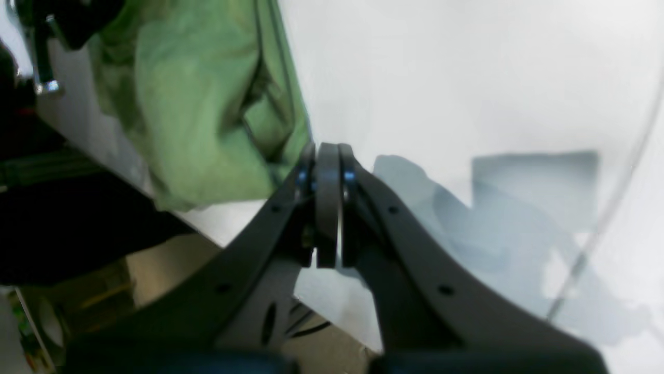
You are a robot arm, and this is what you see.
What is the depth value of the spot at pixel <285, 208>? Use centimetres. 8.4 cm
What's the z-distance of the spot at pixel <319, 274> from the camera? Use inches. 9.1 in
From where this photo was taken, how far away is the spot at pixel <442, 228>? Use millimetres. 161 mm
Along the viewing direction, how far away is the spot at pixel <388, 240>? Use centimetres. 7.3 cm
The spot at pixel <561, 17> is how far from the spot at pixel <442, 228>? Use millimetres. 107 mm
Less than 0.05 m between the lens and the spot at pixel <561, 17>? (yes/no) no
